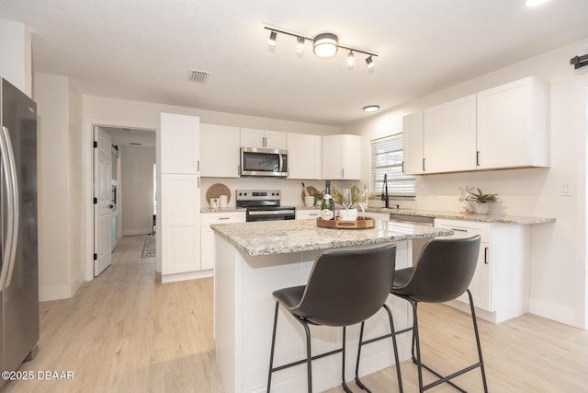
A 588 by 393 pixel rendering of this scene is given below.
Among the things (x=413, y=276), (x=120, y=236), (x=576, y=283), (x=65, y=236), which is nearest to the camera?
(x=413, y=276)

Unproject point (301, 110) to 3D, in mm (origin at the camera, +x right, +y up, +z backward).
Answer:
(122, 1333, -4367)

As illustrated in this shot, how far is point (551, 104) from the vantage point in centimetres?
249

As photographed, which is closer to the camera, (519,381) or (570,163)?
(519,381)

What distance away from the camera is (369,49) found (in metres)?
2.47

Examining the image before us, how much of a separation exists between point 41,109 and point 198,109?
1.82 meters

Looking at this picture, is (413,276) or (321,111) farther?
(321,111)

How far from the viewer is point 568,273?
2412 millimetres

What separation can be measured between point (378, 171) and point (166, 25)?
3.54 meters

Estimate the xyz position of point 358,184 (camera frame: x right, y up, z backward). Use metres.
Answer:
(1.15, 0.21, -4.99)

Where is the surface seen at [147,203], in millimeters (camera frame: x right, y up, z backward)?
(-4045, -203, -7730)

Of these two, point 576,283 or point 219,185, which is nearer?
point 576,283

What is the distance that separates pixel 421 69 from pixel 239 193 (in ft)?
9.94

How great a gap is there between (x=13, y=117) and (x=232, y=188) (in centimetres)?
299

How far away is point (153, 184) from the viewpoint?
7777 millimetres

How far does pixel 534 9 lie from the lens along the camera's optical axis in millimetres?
1926

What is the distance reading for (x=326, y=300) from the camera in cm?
111

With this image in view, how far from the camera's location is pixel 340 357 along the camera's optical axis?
170 centimetres

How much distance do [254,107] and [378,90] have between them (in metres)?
1.76

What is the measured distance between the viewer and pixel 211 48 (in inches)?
96.7

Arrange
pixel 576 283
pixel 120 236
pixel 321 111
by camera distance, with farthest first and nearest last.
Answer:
pixel 120 236
pixel 321 111
pixel 576 283

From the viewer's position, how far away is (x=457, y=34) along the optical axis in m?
2.23

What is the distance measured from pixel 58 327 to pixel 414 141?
4.13 meters
